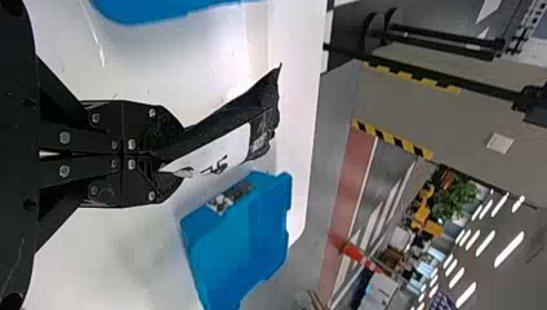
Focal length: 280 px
Who is nearer to the camera, the point at (307, 167) or the point at (527, 282)? Answer in JSON.
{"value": "point at (307, 167)"}
Who is nearer to the camera, the point at (36, 13) or the point at (343, 49)? Answer in JSON.
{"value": "point at (36, 13)"}
Who is nearer to the camera, the point at (523, 123) or the point at (290, 177)? Answer in JSON.
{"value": "point at (290, 177)"}
Please determine how far apart the point at (527, 282) and the point at (290, 177) are. Answer in mm. Answer in JSON.
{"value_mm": 5998}
camera to the point at (265, 66) distance pls
Answer in mm. Answer in JSON.
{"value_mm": 468}
